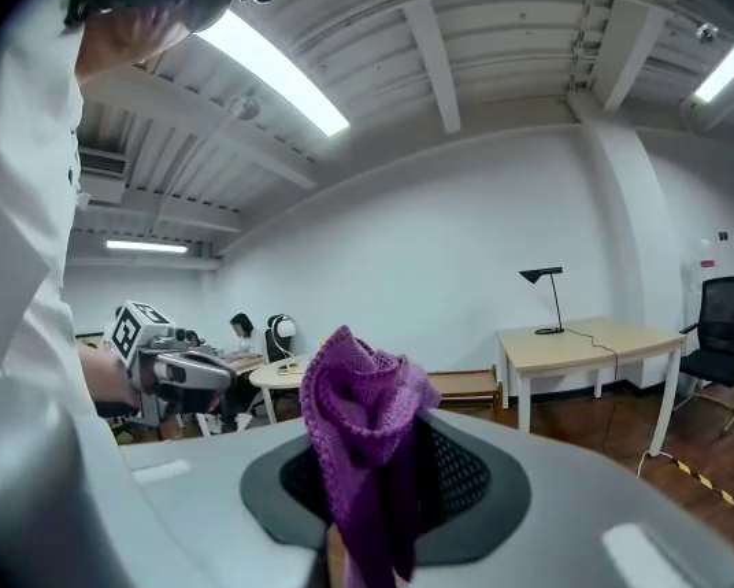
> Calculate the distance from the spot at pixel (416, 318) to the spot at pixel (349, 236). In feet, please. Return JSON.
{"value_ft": 3.6}
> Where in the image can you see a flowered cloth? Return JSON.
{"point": null}
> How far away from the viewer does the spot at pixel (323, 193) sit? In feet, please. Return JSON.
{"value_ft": 7.5}
